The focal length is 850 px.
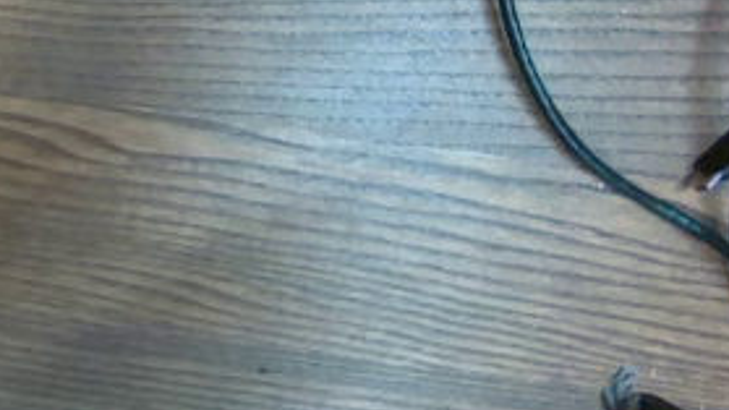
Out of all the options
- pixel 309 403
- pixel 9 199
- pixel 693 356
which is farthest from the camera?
pixel 693 356

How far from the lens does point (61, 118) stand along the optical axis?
268 mm

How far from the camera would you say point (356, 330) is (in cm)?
29.1

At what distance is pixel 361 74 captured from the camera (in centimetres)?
28.5

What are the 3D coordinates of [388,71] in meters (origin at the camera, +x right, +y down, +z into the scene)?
(0.007, -0.044, 0.286)

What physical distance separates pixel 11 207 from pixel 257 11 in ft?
0.343

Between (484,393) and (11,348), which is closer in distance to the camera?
(11,348)

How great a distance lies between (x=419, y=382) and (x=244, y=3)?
138 mm

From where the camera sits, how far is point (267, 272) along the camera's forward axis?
284 millimetres

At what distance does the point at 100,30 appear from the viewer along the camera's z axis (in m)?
0.268

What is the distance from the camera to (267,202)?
282mm

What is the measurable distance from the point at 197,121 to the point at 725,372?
19.4 centimetres

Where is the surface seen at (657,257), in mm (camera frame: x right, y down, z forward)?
(94, 16, 307)

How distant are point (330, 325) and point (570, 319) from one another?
0.080 metres

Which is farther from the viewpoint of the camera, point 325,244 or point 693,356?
point 693,356

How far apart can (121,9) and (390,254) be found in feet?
0.397

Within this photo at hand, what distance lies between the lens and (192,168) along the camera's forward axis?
0.277 metres

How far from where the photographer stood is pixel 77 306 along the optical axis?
27.4cm

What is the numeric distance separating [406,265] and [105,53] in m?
0.122

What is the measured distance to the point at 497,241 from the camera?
0.297 meters

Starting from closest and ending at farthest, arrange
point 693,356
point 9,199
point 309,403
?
point 9,199 < point 309,403 < point 693,356

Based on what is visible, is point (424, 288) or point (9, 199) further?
point (424, 288)

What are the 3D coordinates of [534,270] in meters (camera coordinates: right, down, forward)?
(0.054, 0.021, 0.300)
